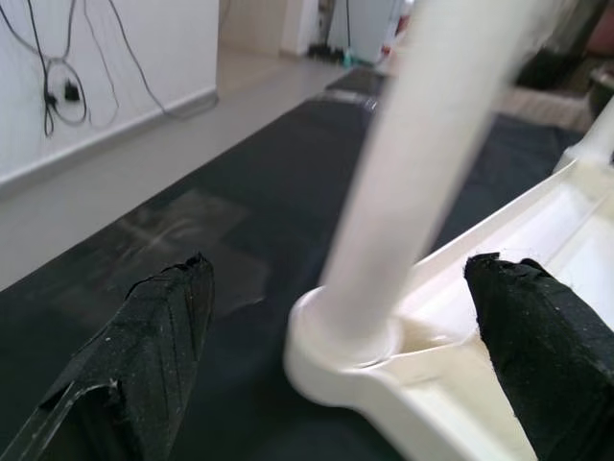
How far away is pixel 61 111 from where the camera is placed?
4.388 feet

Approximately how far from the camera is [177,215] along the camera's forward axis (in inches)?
10.97

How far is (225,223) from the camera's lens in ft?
0.922

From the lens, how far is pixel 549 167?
1.583ft

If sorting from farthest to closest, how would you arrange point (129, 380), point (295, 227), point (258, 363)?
point (295, 227), point (258, 363), point (129, 380)

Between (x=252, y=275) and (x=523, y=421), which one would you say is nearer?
(x=523, y=421)

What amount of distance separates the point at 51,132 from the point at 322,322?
150.9cm

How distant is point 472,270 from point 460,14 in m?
0.075

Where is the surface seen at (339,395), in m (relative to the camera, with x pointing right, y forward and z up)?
(0.014, 0.184, -0.081)

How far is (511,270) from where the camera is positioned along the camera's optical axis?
89 millimetres

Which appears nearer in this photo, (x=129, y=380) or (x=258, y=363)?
(x=129, y=380)

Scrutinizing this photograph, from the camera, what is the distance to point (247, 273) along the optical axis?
0.245m

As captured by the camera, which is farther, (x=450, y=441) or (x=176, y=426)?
(x=450, y=441)

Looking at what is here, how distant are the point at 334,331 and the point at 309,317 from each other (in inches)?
0.60

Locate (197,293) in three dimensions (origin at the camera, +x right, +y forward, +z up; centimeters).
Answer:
(-2.6, 9.0, -1.6)

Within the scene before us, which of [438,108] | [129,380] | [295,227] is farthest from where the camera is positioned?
[295,227]

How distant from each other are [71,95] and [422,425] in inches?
62.01

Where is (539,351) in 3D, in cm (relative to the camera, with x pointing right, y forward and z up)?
(4.3, 7.2, -2.3)

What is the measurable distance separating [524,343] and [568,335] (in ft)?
0.037

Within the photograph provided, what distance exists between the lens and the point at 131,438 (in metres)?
0.063

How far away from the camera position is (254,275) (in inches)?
9.60

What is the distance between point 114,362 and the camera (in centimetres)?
6.1

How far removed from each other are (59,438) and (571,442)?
3.19 inches
